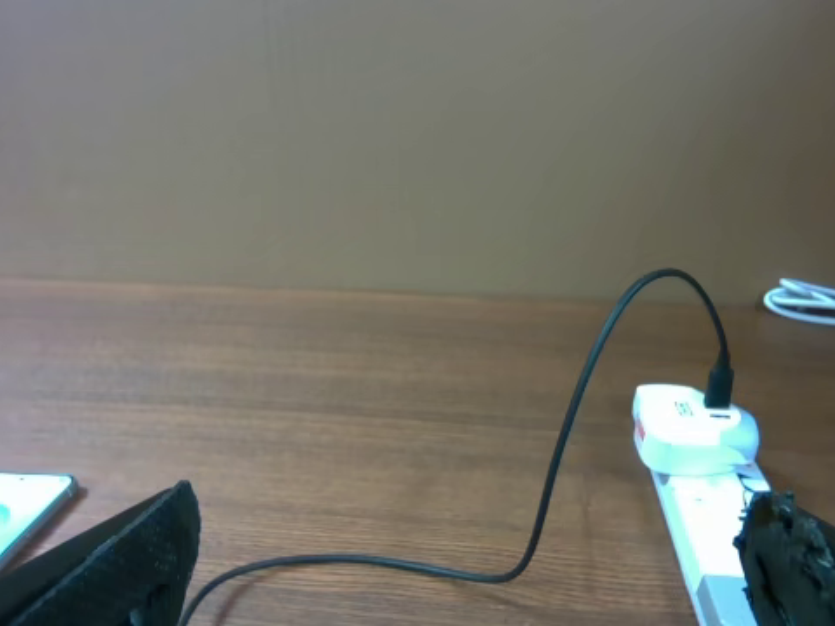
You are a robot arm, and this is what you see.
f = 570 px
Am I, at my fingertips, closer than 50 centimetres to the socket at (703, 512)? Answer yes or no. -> Yes.
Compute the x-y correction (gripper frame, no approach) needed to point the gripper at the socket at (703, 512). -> Right: 12.9 centimetres, down: 16.2 centimetres.
